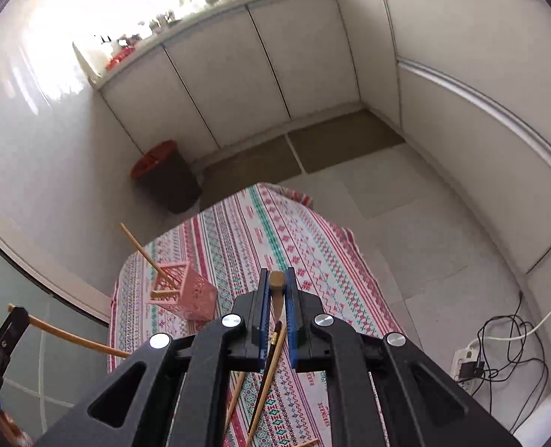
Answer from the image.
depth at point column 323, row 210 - 80.5 cm
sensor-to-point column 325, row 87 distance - 99.5 cm
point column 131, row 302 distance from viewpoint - 47.9 cm
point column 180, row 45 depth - 71.9 cm
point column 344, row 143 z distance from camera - 99.9 cm
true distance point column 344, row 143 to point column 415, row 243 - 59.5 cm
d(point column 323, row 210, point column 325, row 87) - 66.4 cm
